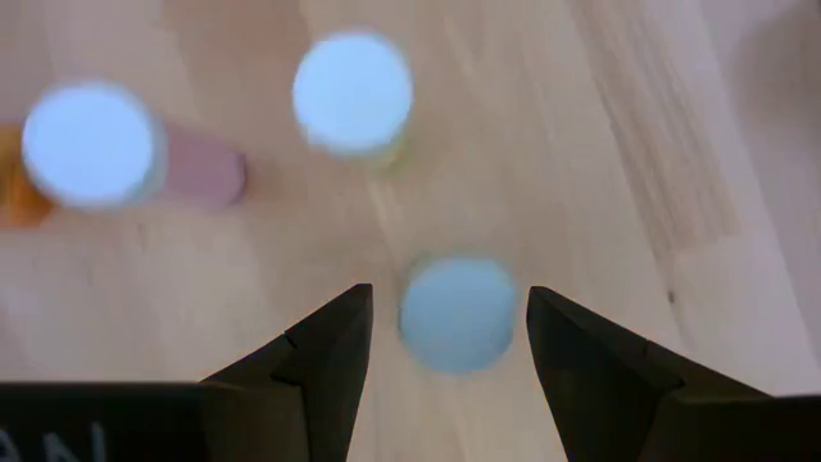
Numbering them 1 and 2 from the right in this photo, which gets number 1, the white cap at (354,81) or the small bottle at (27,207)?
the white cap
Suppose a light puff of air blows the white cap at (354,81) slightly toward the camera's left. Do the white cap at (354,81) and the small bottle at (27,207) end up further apart or closer together?
closer together
A helper must lay a rope straight from the camera to one object. Which requires the longest rope, the small bottle at (27,207) or the white cap at (354,81)?
the small bottle
In a depth map where nearer surfaces are rendered brighter, which of the white cap at (354,81) or the small bottle at (27,207) would appear darker?
the small bottle
